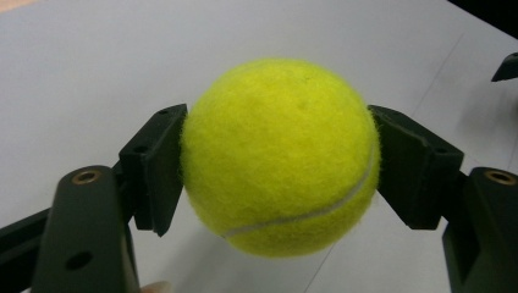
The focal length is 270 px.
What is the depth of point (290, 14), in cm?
28.3
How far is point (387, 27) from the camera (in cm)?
31.3
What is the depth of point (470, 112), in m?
0.27
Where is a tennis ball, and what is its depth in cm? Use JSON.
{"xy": [279, 156], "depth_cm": 7.7}
